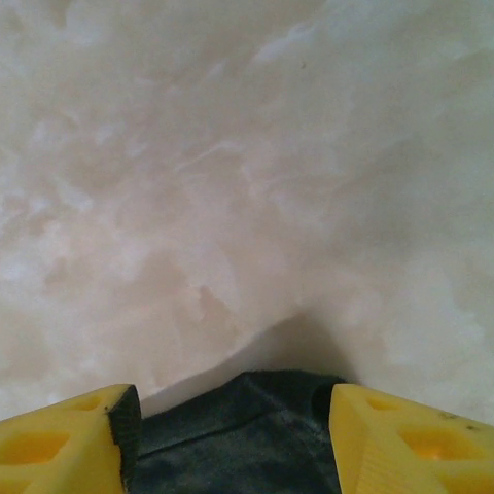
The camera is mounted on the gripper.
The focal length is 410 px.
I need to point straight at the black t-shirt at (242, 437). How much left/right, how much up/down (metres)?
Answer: Right: 0.003 meters, down: 0.042 meters
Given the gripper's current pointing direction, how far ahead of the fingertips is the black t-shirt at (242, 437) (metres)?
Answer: Approximately 0.025 meters
